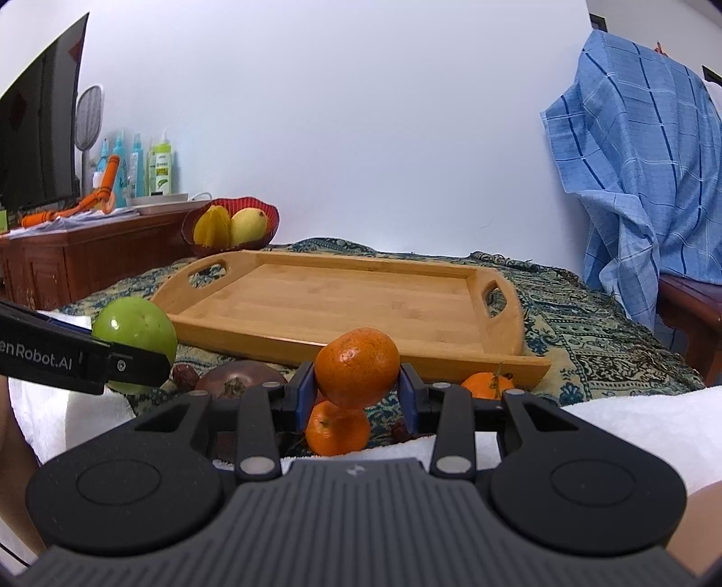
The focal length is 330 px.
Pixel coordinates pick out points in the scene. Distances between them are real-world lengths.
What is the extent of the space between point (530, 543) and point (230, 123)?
103.3 cm

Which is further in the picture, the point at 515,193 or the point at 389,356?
the point at 515,193

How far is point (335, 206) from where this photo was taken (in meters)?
0.846

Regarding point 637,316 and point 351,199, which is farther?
point 351,199

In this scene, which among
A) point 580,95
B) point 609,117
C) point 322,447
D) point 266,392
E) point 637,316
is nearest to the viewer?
point 266,392

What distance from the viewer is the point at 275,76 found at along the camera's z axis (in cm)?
78.0

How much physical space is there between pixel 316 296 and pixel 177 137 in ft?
2.869

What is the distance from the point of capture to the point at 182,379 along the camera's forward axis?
21.7 cm

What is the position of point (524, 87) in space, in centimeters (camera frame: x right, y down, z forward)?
(42.0, -50.1, 65.8)

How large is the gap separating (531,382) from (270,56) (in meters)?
0.979

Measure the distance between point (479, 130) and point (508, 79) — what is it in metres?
0.169

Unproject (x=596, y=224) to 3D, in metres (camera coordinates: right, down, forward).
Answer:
(0.571, -0.151, 0.644)

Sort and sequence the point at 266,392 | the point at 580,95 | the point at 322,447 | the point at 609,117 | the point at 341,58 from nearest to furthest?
1. the point at 266,392
2. the point at 322,447
3. the point at 609,117
4. the point at 580,95
5. the point at 341,58

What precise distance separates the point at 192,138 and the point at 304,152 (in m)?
0.390

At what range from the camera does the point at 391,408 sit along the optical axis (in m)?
0.217

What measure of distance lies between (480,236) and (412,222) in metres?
0.173

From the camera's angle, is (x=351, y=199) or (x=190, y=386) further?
(x=351, y=199)

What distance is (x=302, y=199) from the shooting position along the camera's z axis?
86.1cm

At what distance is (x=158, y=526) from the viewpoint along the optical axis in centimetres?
3.6

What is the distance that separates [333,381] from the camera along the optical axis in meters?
0.128

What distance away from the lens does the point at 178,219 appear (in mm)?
693

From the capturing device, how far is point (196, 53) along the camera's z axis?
0.796 metres

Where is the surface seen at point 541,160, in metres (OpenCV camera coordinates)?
(0.457, -0.314, 0.704)
